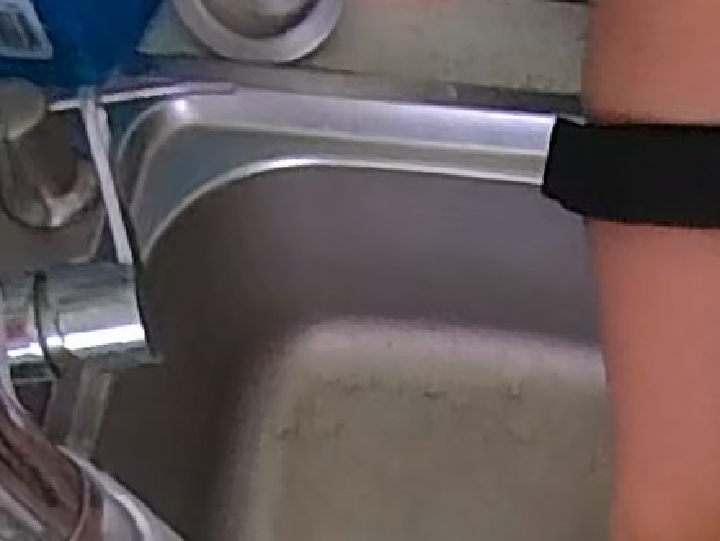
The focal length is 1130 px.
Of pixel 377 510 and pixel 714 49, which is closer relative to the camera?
pixel 714 49

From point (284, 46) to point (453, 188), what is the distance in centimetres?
10.4

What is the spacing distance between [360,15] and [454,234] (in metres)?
0.115

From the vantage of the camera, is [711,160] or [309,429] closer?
[711,160]

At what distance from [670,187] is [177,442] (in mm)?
456

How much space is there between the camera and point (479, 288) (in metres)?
0.608

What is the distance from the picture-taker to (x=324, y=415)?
0.660 m

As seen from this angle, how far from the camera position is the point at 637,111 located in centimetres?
26.5

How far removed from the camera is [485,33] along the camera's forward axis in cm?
56.3

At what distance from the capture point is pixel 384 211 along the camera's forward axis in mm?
572

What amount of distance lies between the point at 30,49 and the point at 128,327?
16.5 cm

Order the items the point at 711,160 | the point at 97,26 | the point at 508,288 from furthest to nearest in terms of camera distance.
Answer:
the point at 508,288
the point at 97,26
the point at 711,160

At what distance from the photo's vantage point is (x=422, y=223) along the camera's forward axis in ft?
1.886

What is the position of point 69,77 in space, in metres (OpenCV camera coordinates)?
(-0.130, -0.086, 0.540)

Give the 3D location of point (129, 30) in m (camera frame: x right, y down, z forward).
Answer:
(-0.106, -0.110, 0.557)

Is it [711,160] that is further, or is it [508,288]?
[508,288]

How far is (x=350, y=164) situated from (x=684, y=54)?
301 mm

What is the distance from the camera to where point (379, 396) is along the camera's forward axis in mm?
662

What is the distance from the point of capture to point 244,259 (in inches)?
24.02

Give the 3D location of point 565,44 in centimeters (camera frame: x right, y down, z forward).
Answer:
(10.0, -10.9, 55.4)

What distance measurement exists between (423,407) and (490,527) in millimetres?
80

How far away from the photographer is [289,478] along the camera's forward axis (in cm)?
64.7

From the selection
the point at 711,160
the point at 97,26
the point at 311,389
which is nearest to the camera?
the point at 711,160
